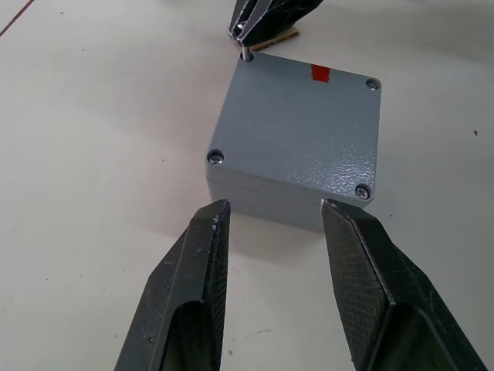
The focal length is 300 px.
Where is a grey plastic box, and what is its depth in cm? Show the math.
Position in the image: (294, 142)
Edge pixels: (216, 126), (375, 160)
Apparent size = √((375 − 216)² + (160 − 126)²) = 163 px
Actual size ≈ 7.3 cm
Distance = focal length × actual size / apparent size = 300 × 7.3 / 163 = 13.4 cm
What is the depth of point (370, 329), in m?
0.063
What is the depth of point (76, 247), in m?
0.156
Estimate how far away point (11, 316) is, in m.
0.141
